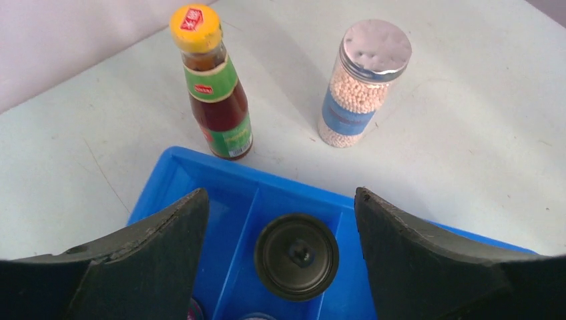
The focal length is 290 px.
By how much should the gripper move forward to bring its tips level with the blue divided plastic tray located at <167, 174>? ~7.6 cm
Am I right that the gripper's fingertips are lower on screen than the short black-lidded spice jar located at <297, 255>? no
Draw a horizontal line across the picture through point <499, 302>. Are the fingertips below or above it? above
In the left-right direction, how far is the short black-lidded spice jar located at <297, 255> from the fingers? 1.1 cm to the right
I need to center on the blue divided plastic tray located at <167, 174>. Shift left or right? left
